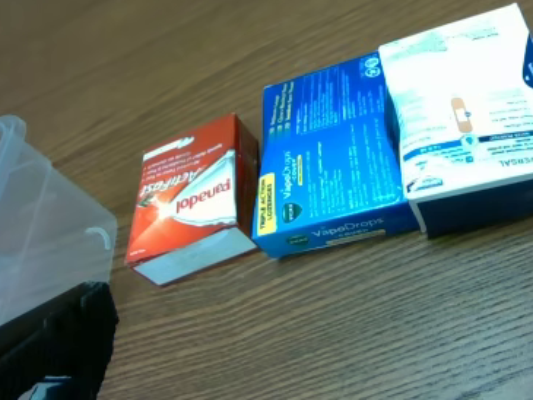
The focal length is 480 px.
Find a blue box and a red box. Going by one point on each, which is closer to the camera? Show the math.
Blue box: at (332, 202), depth ≈ 22.5 cm
Red box: at (196, 196), depth ≈ 25.9 cm
Compare the depths: 22.5 < 25.9
Closer: blue box
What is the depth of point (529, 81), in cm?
21.8
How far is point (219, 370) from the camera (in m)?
0.23
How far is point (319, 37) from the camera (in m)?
0.37
